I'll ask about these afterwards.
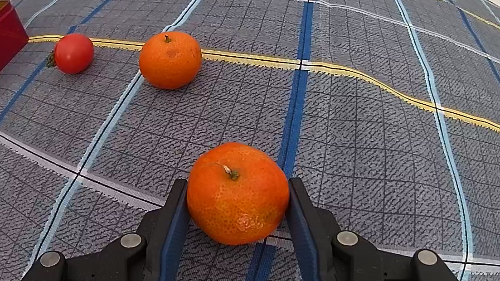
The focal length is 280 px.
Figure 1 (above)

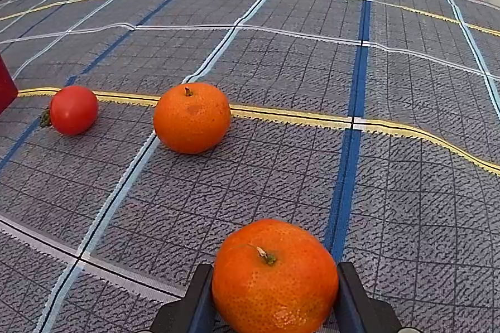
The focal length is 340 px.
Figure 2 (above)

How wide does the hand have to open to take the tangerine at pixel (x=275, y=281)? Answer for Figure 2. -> 1.5 inches
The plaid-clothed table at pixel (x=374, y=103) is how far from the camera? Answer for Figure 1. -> Its depth is about 6.3 inches.
